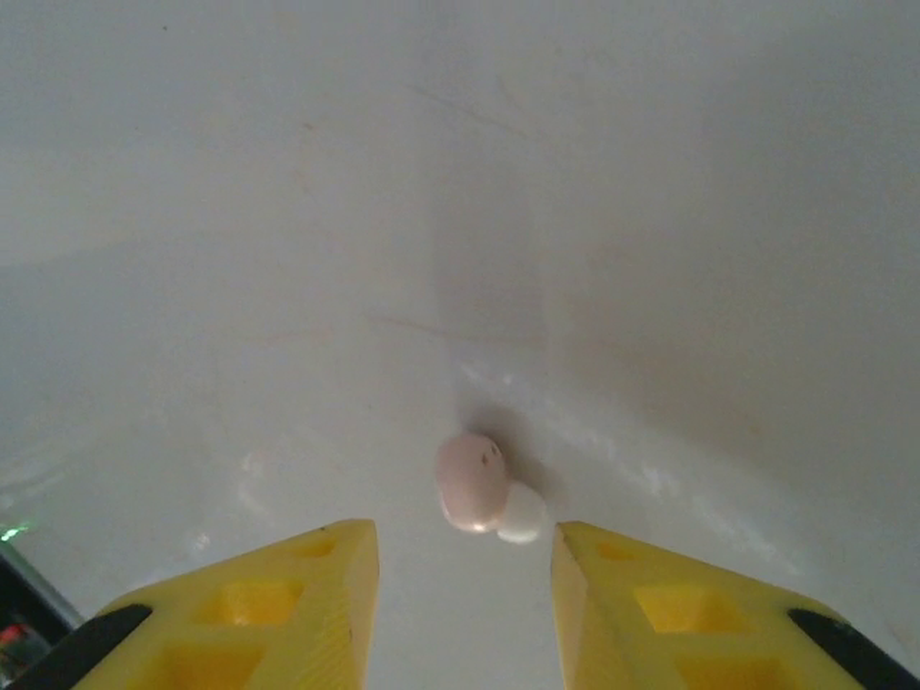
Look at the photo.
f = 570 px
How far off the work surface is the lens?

0.102 meters.

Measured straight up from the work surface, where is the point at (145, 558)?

0.000 meters.

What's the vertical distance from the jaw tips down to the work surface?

0.034 meters.

